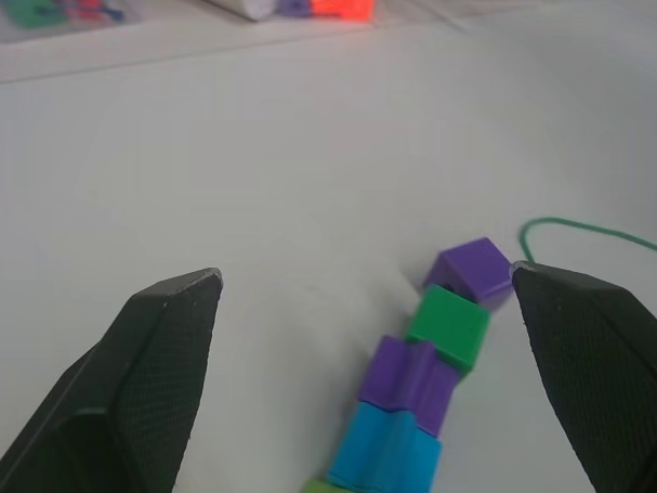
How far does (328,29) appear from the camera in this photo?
395mm

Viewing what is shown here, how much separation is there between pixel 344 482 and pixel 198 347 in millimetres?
83

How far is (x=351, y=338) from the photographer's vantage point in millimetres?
196

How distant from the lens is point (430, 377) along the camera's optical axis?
0.524 feet

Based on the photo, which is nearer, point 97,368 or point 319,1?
point 97,368

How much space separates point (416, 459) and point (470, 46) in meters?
0.391

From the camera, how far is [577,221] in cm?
26.0

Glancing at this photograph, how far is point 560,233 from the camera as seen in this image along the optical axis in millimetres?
251

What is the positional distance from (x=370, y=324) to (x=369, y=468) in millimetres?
71

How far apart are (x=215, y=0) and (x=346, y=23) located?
0.123 metres

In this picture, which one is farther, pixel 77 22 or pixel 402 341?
pixel 77 22

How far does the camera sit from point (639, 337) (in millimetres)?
64

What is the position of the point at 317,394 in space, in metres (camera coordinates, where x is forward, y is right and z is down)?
(0.177, -0.005, 0.061)

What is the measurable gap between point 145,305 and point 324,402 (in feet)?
0.395

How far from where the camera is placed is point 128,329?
0.066m

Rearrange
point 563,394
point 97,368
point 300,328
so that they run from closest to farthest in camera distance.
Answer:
1. point 97,368
2. point 563,394
3. point 300,328

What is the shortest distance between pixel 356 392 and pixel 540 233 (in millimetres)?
149

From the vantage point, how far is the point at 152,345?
2.57 inches

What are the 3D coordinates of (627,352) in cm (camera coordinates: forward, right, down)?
(6.3, 4.5, 1.6)

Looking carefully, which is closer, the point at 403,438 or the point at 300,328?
the point at 403,438

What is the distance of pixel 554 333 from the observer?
0.084 meters

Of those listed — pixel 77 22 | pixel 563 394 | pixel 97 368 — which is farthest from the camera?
pixel 77 22

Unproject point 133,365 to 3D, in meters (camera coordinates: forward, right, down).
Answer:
(0.061, -0.028, 0.017)
